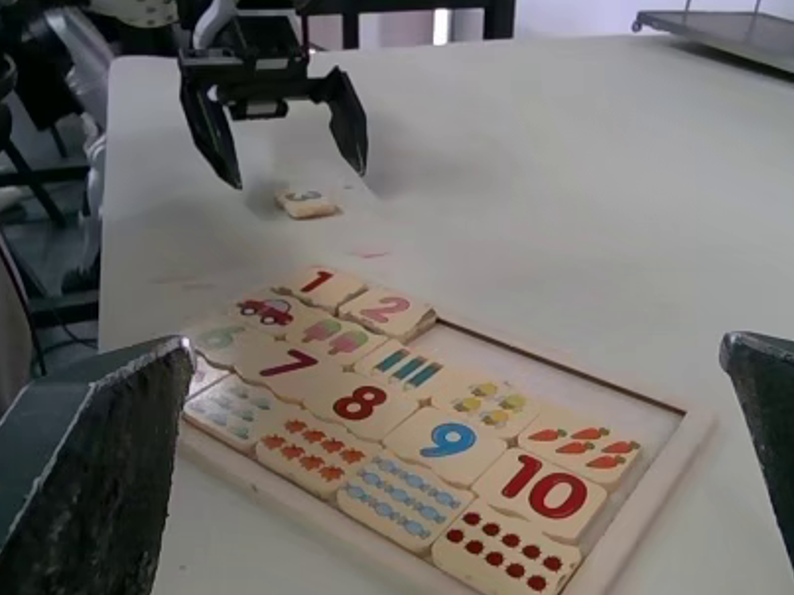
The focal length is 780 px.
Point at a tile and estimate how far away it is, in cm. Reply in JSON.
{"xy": [495, 552], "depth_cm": 21.5}
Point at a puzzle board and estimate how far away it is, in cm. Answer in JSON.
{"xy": [495, 473], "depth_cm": 24.3}
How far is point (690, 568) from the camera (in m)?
0.215
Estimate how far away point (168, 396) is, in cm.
9.3
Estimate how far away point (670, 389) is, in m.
0.287
